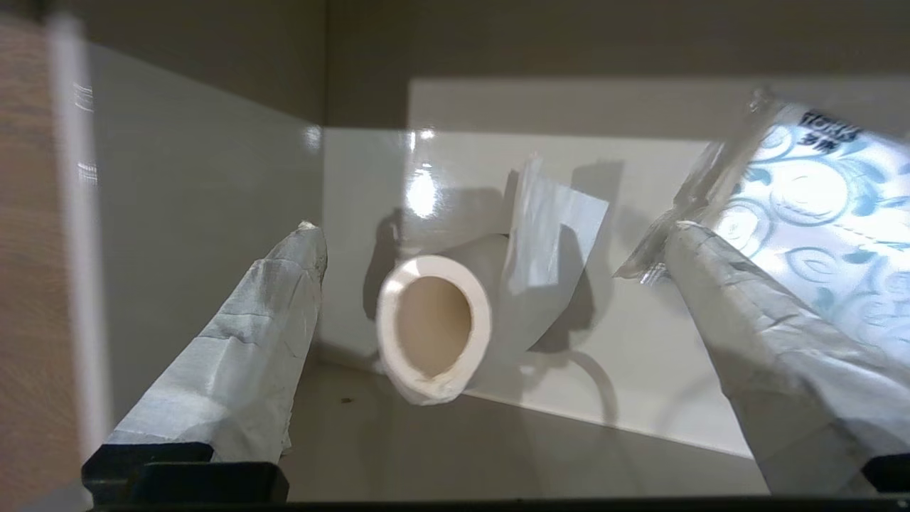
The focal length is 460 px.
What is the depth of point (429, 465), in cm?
23.9
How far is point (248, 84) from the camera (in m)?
0.253
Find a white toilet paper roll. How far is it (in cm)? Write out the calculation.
Pixel: (437, 294)
Endpoints: (419, 404), (446, 251)
Span in the image = √((446 - 419)² + (404 - 251)²) = 155 px
True span ≈ 6.7 cm
Distance from the camera = focal length × true span / span in the image = 460 × 6.7 / 155 = 19.9 cm
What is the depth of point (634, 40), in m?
0.251
